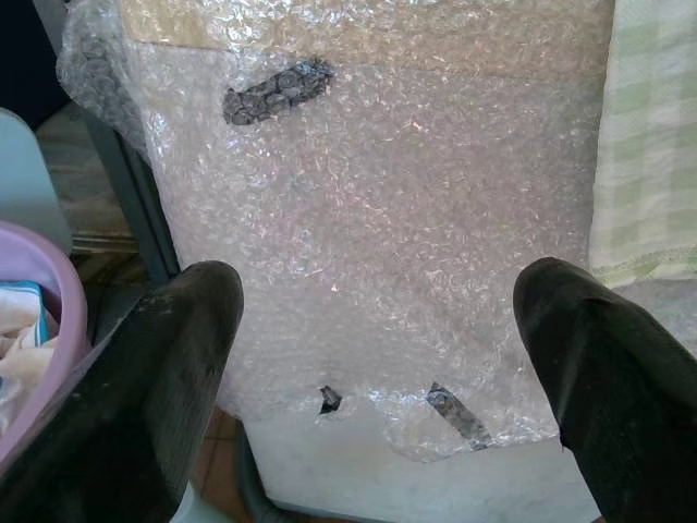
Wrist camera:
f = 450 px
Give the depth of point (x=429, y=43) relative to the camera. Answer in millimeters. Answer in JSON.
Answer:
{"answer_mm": 186}
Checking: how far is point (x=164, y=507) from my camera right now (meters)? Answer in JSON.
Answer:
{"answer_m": 0.067}
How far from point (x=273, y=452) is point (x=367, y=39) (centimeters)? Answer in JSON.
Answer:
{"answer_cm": 48.4}
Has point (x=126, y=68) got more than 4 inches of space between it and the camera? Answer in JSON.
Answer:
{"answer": true}
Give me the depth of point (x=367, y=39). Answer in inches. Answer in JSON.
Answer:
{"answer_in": 7.4}
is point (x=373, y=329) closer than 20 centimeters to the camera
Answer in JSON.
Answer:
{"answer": false}
